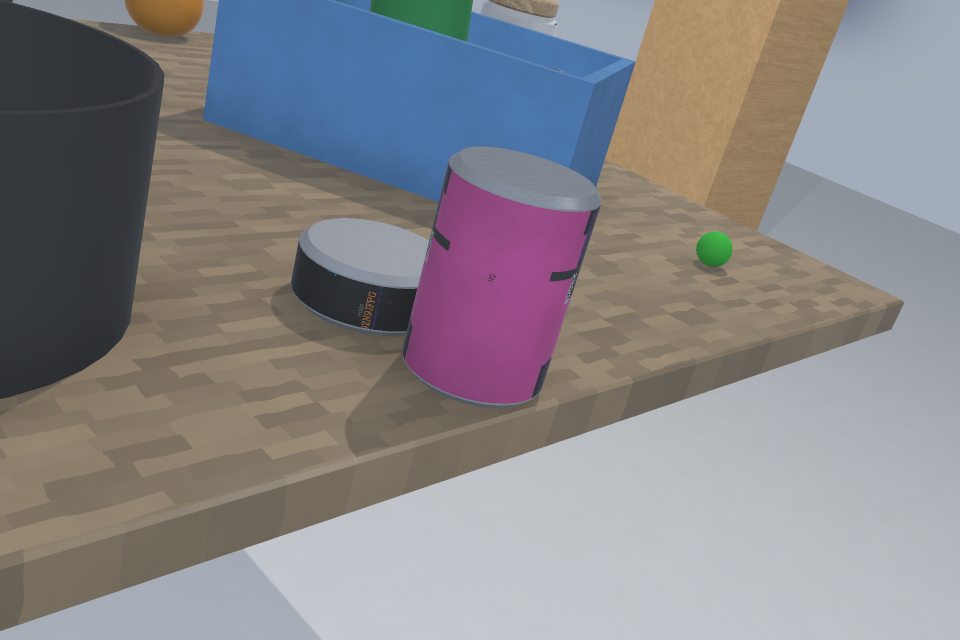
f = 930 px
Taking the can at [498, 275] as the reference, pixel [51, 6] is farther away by 3.82 m.
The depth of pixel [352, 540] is 1.46 m.
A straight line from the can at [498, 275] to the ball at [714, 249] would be 0.36 m long.
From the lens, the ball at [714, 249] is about 0.73 m away.
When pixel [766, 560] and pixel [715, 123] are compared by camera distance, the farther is pixel [715, 123].
